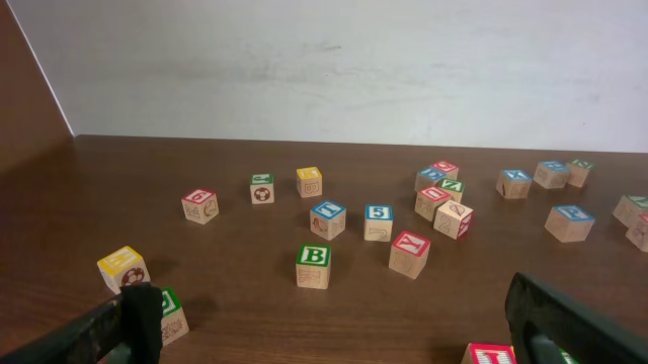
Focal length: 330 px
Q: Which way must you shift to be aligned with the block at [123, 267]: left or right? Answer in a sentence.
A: For the block at [123, 267], it's left.
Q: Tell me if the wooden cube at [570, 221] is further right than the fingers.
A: Yes
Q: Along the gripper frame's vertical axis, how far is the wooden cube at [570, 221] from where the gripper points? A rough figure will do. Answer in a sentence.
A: The gripper should go 13 cm down.
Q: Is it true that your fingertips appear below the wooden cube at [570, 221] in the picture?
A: Yes.
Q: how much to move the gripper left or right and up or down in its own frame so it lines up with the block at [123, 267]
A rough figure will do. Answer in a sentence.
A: Shift 18 cm left and 13 cm down.
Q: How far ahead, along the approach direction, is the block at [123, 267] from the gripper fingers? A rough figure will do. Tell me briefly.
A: Around 16 cm to go.
